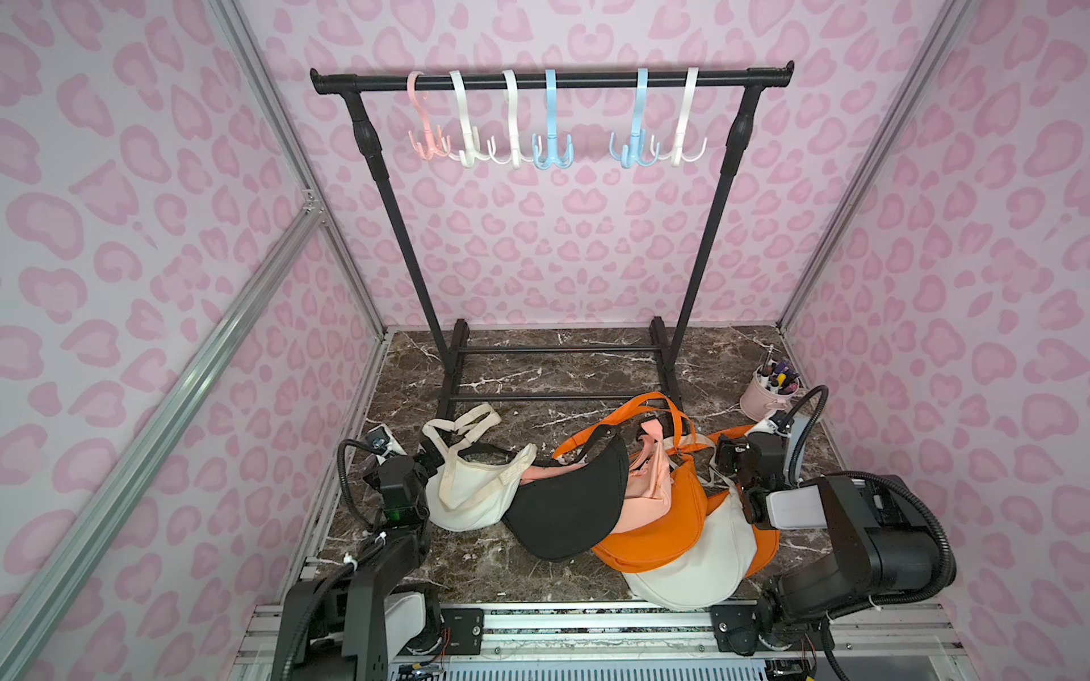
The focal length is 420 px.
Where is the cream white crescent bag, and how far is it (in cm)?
(721, 560), 78.6 cm
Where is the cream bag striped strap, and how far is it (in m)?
(462, 493), 0.898 m
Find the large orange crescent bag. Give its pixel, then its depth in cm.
(767, 540), 79.9 cm
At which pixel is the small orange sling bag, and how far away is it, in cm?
(673, 544), 79.1 cm
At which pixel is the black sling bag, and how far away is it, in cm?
(561, 511), 85.4 cm
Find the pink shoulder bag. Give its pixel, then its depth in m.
(649, 492), 0.820 m
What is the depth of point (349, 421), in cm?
109.2
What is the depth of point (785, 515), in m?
0.648
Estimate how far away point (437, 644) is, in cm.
72.9
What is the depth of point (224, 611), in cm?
71.5
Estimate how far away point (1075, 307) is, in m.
0.575
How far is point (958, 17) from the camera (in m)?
0.698
